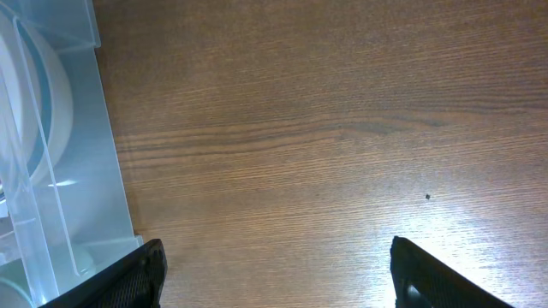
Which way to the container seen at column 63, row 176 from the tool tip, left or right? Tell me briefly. Confirmed: left.
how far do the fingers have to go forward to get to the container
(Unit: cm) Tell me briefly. It's 18.9 cm.
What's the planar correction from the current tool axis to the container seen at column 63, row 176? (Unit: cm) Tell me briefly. Go 22.8 cm to the left and 7.7 cm down.
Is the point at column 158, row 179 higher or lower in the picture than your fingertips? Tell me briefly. In the picture, the point at column 158, row 179 appears higher than the fingertips.
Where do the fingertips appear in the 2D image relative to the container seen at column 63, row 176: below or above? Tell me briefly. In the 2D image, the fingertips are below the container seen at column 63, row 176.
